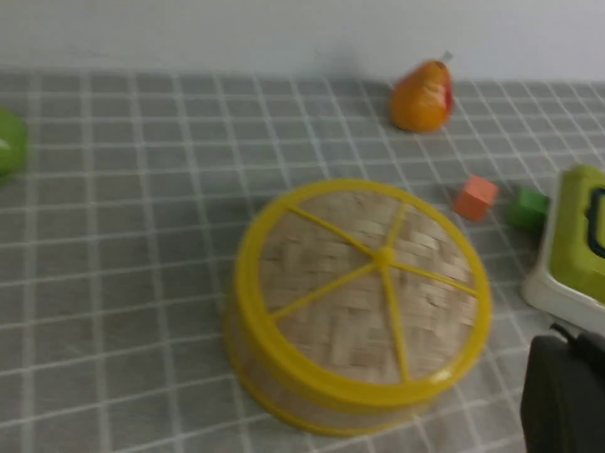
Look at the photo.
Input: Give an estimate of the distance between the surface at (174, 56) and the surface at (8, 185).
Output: Approximately 9.2 inches.
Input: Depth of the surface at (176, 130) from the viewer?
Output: Roughly 24.0 inches.
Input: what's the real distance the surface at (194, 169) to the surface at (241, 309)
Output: Around 8.7 inches.
